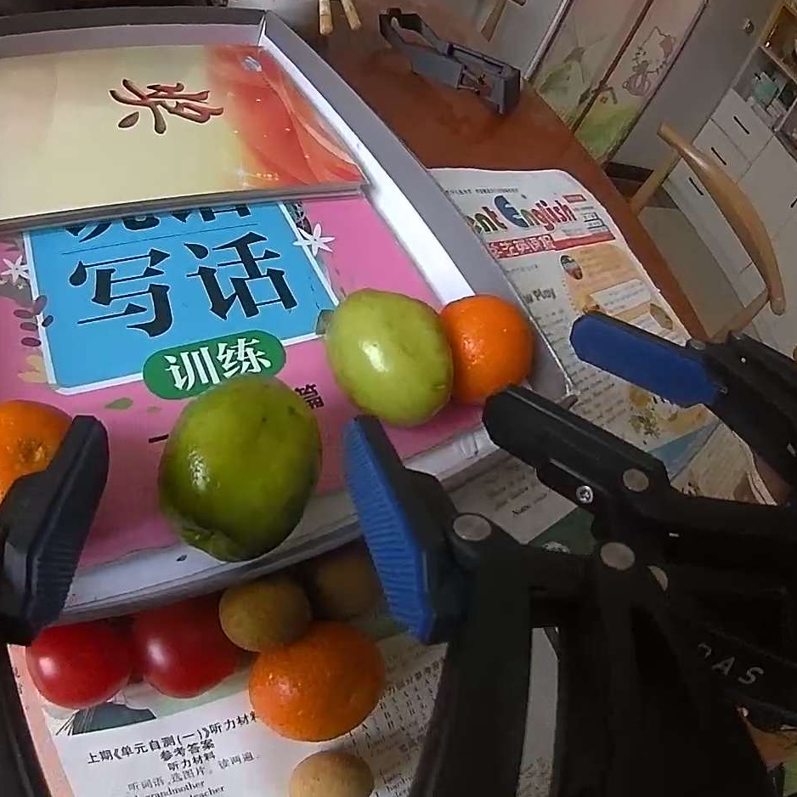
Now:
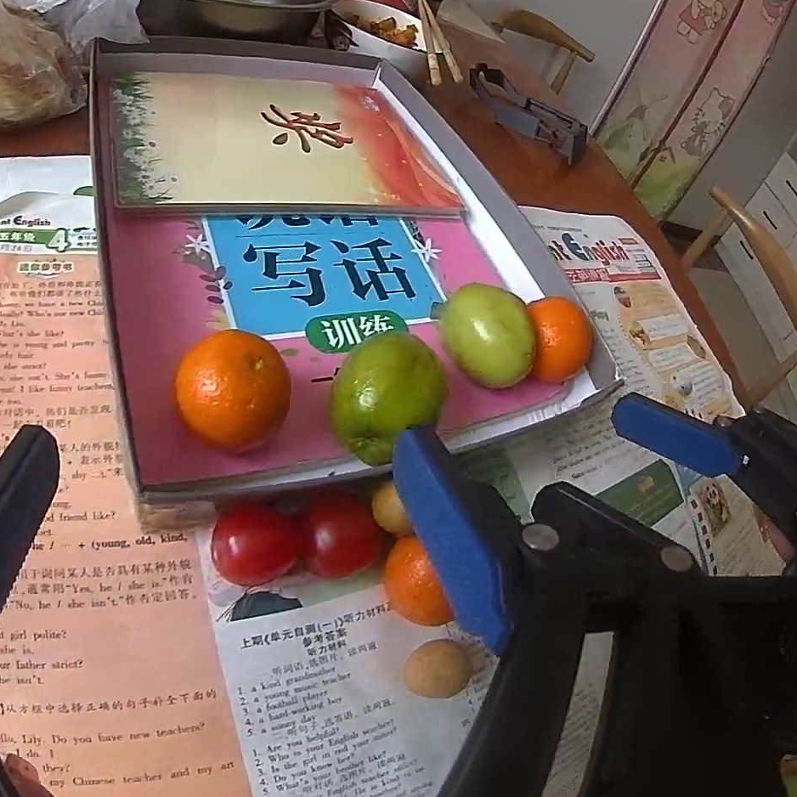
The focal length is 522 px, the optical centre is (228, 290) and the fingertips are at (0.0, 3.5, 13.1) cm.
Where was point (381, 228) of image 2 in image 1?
[254, 218]
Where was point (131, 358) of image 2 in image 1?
out of view
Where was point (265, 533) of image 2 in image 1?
[84, 652]
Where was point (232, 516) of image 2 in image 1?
[42, 633]
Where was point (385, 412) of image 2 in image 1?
[224, 495]
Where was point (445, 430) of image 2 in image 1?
[323, 493]
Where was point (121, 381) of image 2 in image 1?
out of view
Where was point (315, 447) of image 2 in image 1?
[149, 531]
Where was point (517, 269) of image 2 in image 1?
[433, 253]
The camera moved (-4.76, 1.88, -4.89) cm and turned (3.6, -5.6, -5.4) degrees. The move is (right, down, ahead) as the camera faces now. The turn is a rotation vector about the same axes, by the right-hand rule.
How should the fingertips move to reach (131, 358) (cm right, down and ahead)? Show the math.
In image 1: out of view, so can't triangulate
Estimated depth ≈ 19.8 cm
Right of the camera = (x − centre x) × depth ÷ focal length = (131 − 228) × 19.8 ÷ 522 = -3.7 cm
Down from the camera = (y − centre y) × depth ÷ focal length = (358 − 290) × 19.8 ÷ 522 = 2.6 cm
Offset = (right, down, depth) − fingertips = (-3.7, 2.6, 19.8) − (0.0, 3.5, 13.1) = (-3.7, -0.9, 6.7) cm
Between the fingers? no
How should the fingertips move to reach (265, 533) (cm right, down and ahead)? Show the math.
In image 1: (84, 652)
Lens distortion: too large to triangulate
Estimated depth ≈ 14.8 cm
Right of the camera ≈ 1.1 cm
Down from the camera ≈ 7.5 cm
Offset = (right, down, depth) − fingertips = (1.1, 7.5, 14.8) − (0.0, 3.5, 13.1) = (1.1, 4.0, 1.7) cm
Between the fingers? no
